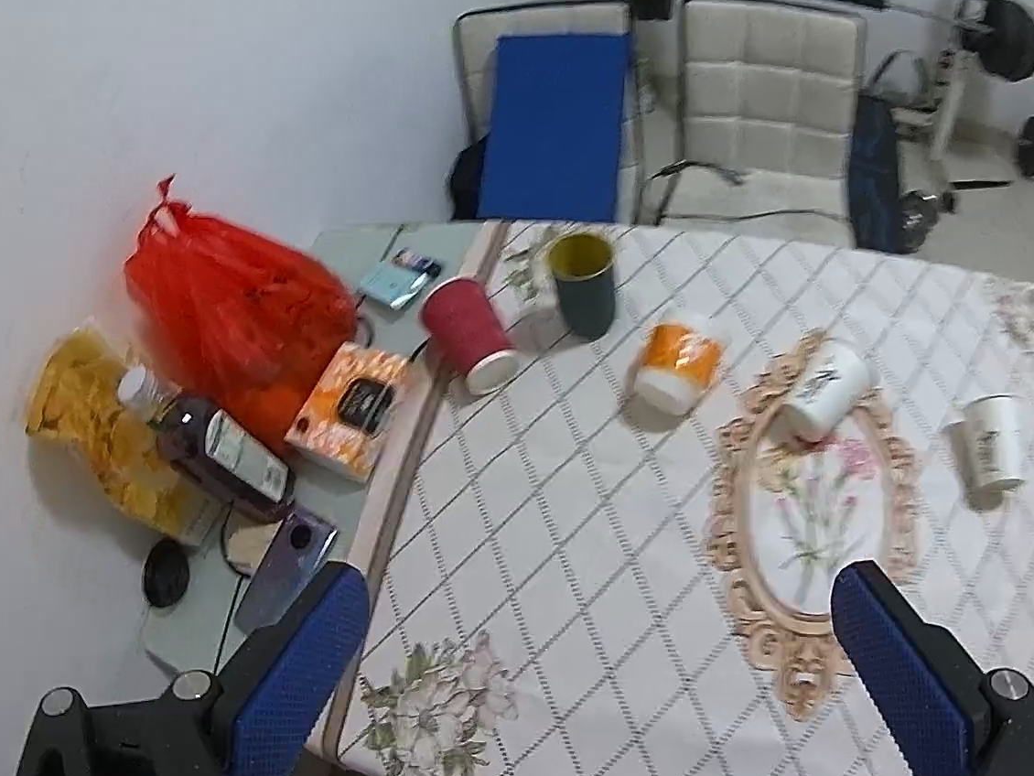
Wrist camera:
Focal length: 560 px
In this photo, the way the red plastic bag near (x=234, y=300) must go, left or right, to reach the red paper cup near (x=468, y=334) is right.
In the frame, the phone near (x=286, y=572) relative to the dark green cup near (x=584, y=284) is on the left.
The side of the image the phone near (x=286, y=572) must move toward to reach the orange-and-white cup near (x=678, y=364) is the right.
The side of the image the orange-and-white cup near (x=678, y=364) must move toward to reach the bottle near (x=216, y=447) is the left.
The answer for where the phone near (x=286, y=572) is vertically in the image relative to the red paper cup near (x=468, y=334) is down.
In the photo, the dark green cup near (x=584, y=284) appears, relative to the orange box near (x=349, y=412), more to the right.
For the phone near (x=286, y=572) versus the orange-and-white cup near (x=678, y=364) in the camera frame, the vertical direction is down.
